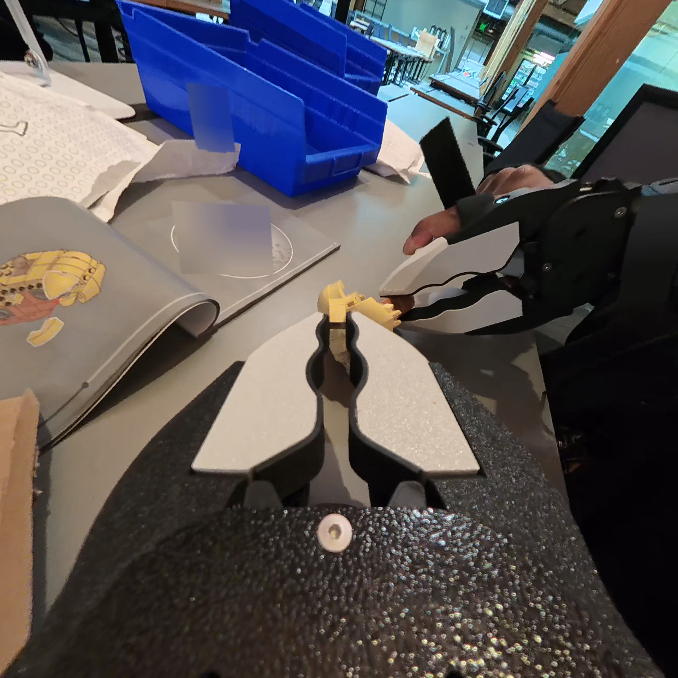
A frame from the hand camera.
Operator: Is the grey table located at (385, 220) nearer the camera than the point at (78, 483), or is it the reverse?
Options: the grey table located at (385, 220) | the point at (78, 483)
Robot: the point at (78, 483)
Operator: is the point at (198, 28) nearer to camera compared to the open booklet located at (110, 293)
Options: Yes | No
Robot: No
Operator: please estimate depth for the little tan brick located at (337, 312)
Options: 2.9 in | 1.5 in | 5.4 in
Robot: 5.4 in
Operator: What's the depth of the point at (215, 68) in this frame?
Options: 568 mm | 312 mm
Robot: 312 mm
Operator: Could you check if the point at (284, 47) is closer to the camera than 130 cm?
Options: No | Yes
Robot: Yes
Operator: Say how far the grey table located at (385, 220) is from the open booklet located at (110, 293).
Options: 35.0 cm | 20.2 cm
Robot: 35.0 cm
